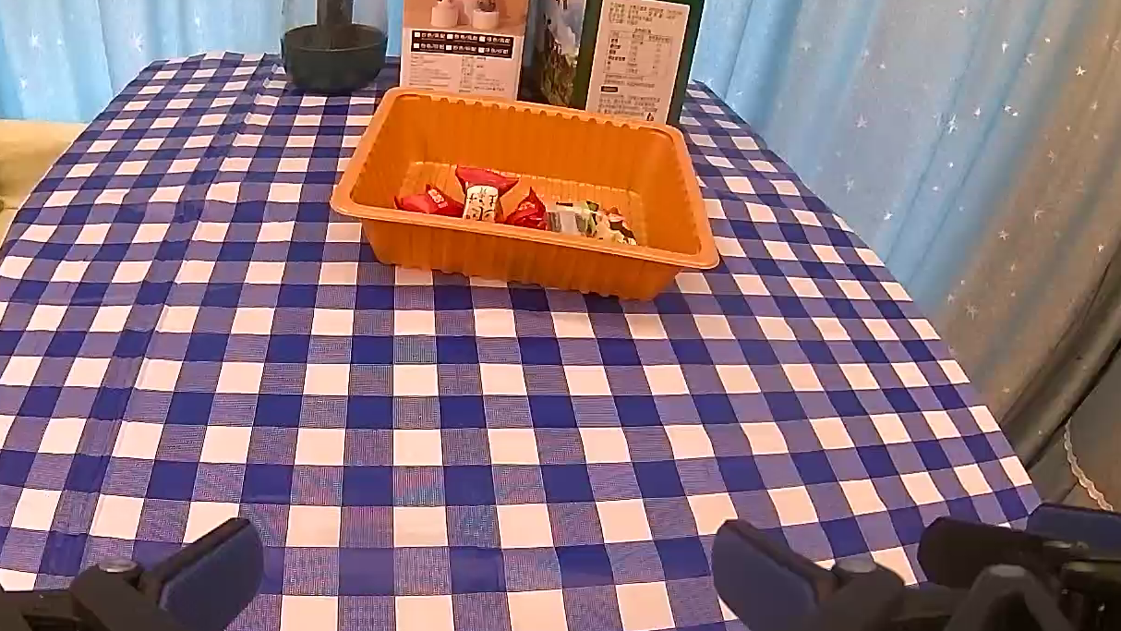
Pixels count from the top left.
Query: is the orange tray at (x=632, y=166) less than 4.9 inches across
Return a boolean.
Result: False
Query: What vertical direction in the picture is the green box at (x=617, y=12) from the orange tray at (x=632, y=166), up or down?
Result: Up.
